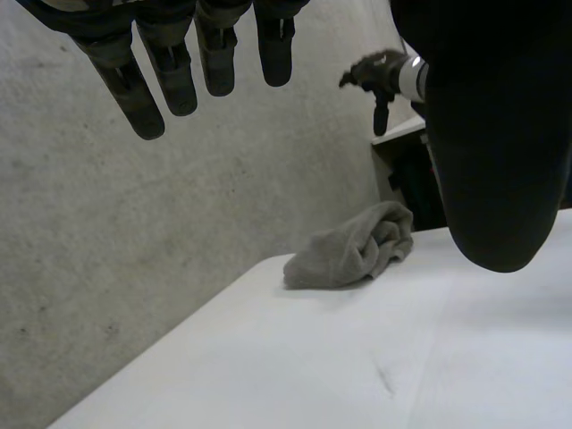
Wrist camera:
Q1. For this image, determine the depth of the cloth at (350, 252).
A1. 55.4 cm

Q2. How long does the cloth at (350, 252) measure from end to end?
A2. 26.6 cm

